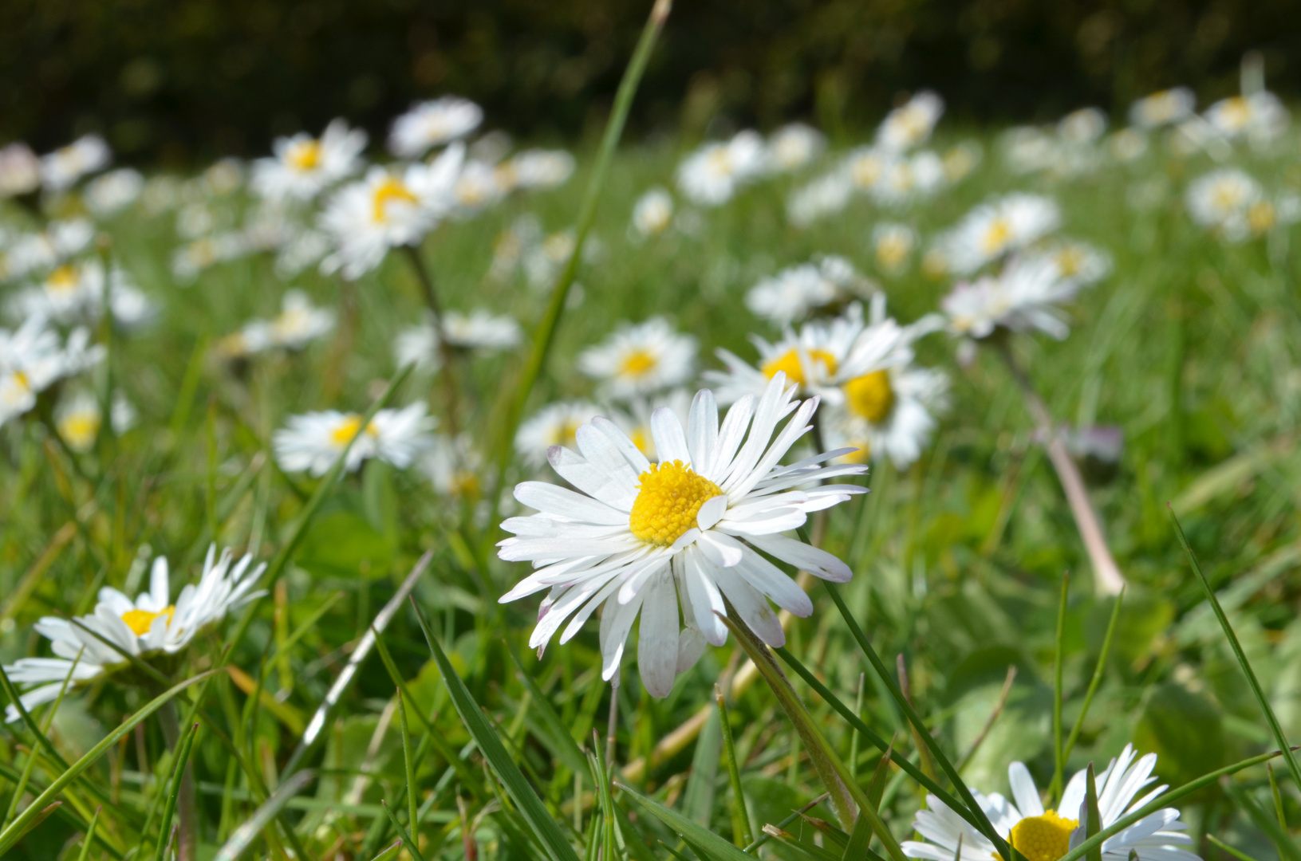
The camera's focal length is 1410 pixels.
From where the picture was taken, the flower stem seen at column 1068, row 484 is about 6.2 inches away.
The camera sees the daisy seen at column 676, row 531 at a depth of 3.7 inches.
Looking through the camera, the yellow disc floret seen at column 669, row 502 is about 3.8 inches away.
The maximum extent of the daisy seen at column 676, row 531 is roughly 1.0 inches.
